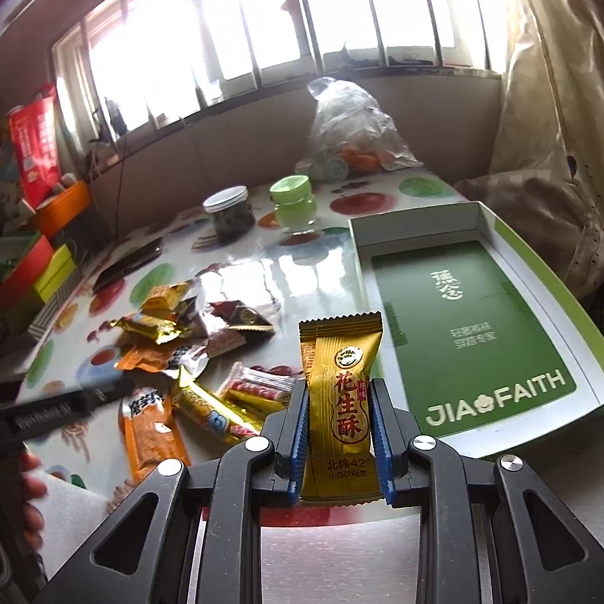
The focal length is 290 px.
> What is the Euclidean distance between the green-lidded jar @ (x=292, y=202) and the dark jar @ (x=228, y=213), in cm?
10.8 centimeters
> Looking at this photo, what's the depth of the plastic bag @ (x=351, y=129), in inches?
16.7 inches
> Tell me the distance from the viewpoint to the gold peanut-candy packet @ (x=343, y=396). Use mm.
103 millimeters
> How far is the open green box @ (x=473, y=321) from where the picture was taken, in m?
0.201 meters
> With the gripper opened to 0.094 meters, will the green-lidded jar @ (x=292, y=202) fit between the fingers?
yes
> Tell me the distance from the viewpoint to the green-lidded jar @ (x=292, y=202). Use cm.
33.9 centimeters
